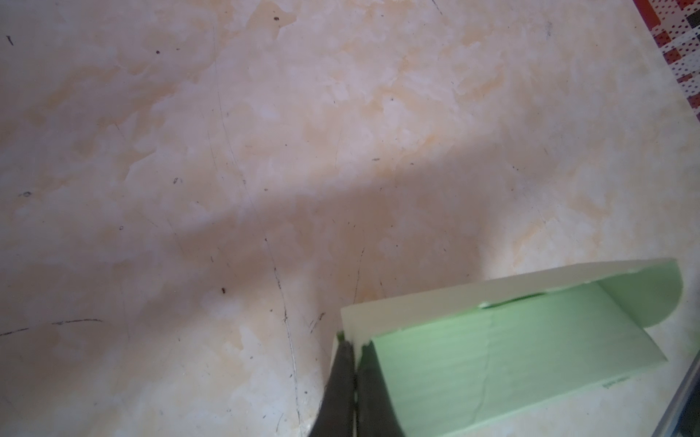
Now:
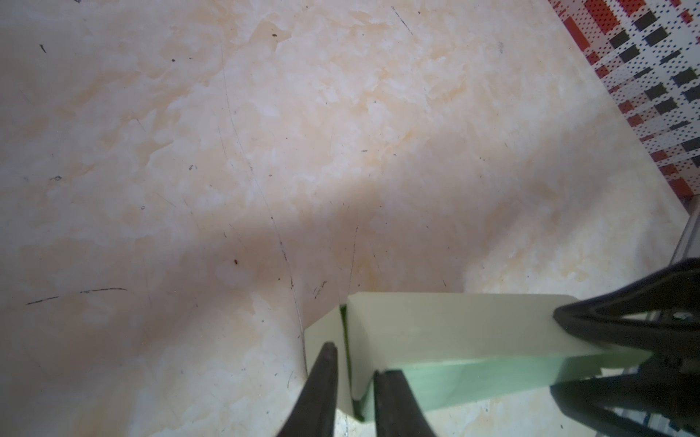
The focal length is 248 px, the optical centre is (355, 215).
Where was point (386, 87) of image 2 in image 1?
[406, 81]
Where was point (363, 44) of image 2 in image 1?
[381, 28]
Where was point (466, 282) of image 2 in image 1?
hidden
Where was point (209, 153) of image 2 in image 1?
[197, 164]
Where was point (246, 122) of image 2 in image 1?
[240, 127]
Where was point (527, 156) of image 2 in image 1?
[570, 164]
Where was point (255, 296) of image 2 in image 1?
[244, 330]
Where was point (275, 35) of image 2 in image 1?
[277, 18]
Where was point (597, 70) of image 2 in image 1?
[666, 54]
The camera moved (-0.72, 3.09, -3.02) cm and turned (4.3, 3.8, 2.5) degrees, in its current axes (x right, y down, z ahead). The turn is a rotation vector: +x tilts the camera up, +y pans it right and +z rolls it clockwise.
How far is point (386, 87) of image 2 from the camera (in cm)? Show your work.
Same point in image 1: (406, 81)
Lens distortion: small, but non-square pixels can throw off triangulation
Depth by eye ≈ 27.4 cm
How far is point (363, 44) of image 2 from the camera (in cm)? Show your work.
Same point in image 1: (381, 28)
Lens distortion: small, but non-square pixels can throw off triangulation
Depth by eye ≈ 27.8 cm
